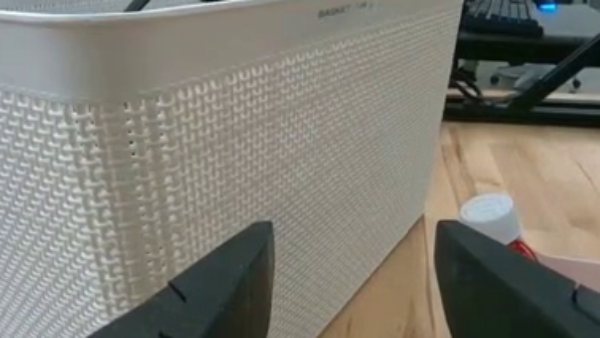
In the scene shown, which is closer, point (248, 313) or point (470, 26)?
point (248, 313)

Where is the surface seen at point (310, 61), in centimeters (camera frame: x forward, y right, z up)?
(23.2, 0.5, 4.9)

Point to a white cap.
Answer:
(489,216)

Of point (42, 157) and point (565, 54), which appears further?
point (565, 54)

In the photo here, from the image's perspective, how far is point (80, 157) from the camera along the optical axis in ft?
0.545

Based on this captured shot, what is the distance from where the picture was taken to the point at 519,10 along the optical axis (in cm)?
110.8

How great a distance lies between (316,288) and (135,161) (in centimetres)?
17.9

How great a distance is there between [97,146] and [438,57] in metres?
0.285

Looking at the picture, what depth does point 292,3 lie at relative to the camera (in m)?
0.208

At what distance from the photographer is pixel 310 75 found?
0.236m

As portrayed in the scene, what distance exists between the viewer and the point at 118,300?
18.7 cm

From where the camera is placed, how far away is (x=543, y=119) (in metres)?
0.715

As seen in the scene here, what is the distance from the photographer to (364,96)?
0.292 m

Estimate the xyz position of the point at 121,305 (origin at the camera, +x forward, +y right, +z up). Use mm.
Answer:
(187, -64, -49)

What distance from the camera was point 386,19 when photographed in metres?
0.285

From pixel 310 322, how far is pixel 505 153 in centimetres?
41.6

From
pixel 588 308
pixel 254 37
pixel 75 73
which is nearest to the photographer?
pixel 588 308

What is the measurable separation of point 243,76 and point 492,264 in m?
0.137
